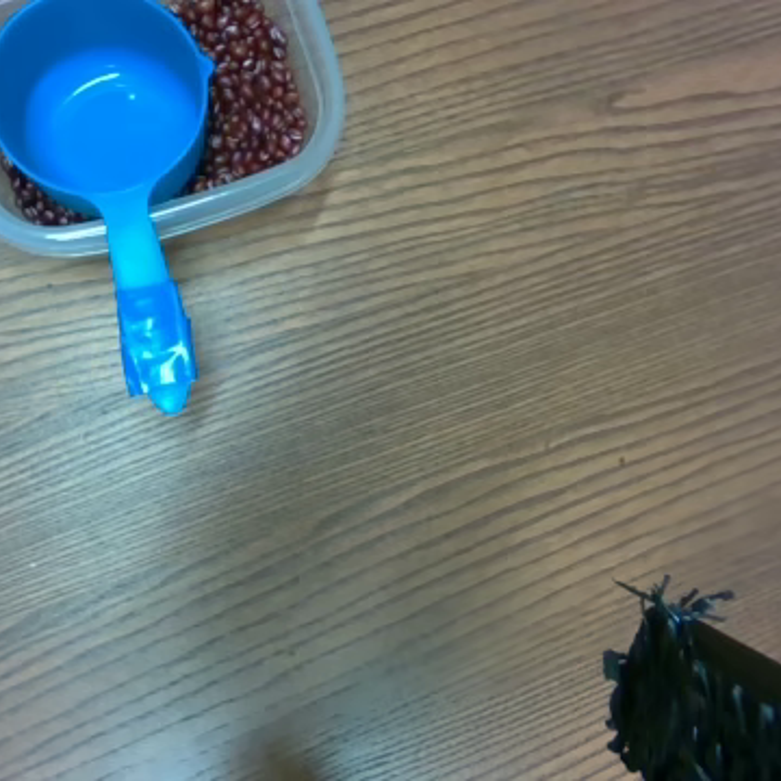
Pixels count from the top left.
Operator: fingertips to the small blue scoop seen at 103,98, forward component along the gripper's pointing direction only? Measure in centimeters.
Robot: I'd say 27 cm.
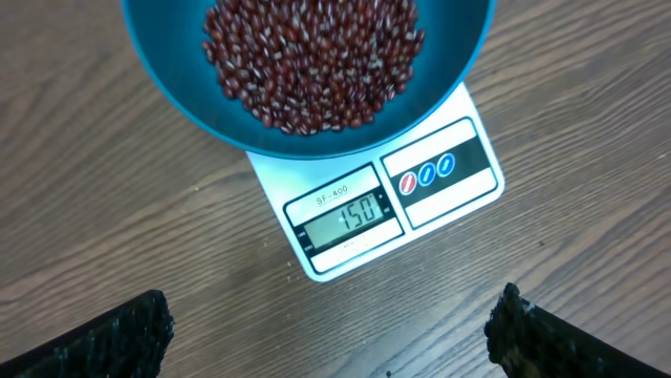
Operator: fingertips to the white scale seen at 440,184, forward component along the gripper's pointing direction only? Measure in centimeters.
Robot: I'd say 14 cm.
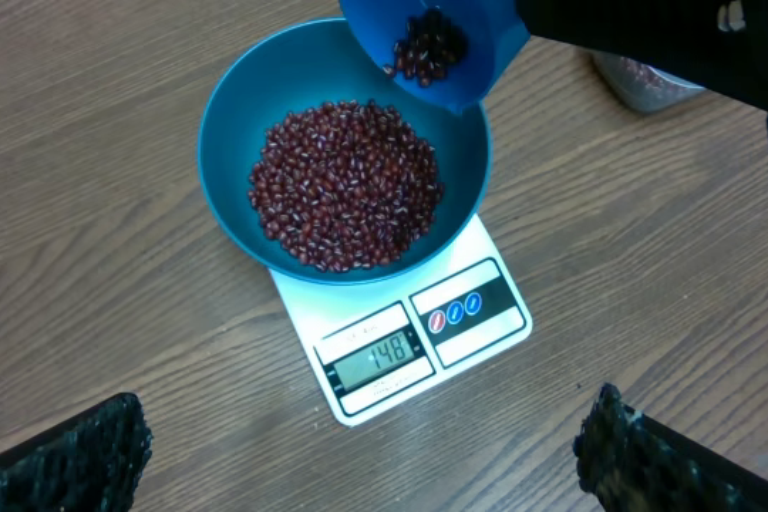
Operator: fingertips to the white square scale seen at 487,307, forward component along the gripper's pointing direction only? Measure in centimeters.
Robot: I'd say 21 cm.
